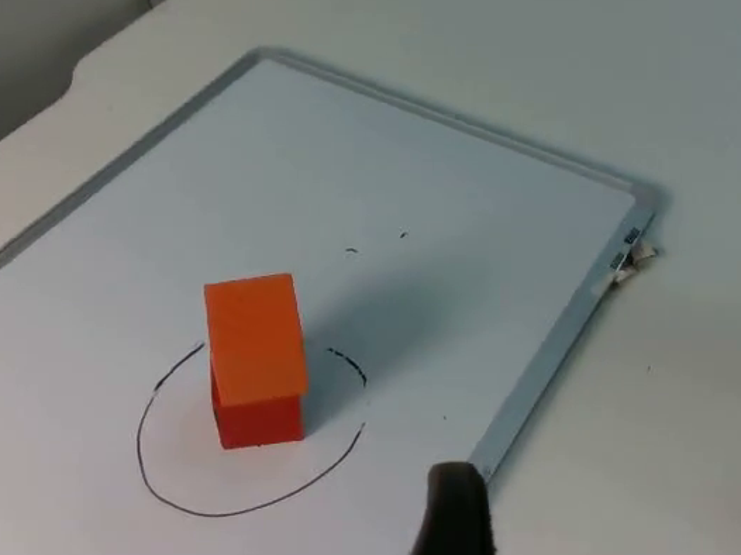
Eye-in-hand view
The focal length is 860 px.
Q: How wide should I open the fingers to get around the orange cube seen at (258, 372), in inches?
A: Approximately 1.9 inches
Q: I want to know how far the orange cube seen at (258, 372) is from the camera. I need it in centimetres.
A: Approximately 46.7 centimetres
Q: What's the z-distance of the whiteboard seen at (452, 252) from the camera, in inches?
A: Approximately 25.0 inches
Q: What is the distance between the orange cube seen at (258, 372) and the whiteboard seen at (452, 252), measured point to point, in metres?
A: Approximately 0.218 metres
